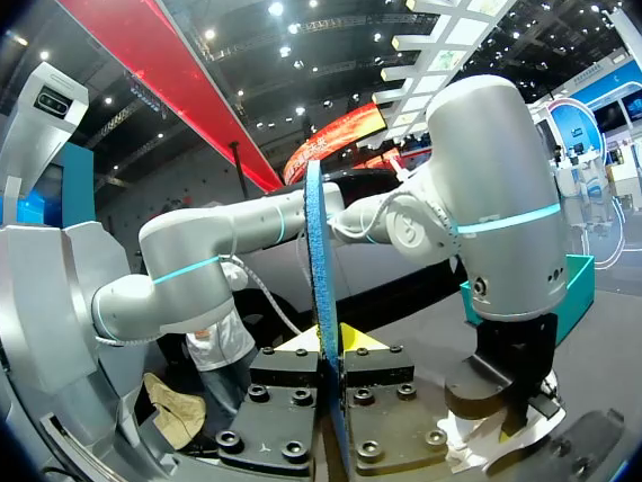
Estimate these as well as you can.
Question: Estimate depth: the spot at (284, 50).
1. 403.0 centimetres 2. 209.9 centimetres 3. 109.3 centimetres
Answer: 1

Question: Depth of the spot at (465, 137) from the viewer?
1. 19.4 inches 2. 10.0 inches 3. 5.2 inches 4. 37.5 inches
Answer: 3

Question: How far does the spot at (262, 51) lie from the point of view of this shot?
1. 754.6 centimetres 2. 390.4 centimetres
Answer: 2

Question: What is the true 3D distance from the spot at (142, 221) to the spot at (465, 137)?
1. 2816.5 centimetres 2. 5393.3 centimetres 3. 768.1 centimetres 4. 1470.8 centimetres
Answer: 3

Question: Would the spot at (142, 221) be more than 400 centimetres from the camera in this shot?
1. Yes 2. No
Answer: 1

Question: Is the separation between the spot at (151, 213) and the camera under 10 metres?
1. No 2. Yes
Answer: 2

